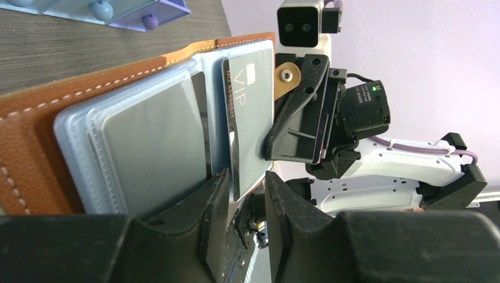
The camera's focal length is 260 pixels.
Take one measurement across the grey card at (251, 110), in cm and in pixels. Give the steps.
Actual size ≈ 8.5 cm
Edges: (247, 54), (258, 182)
Size in the image = √((258 − 247)² + (182 − 54)²) = 128 px
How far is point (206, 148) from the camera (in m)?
0.13
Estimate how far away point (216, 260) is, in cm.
9.7
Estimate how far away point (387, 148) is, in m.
0.38
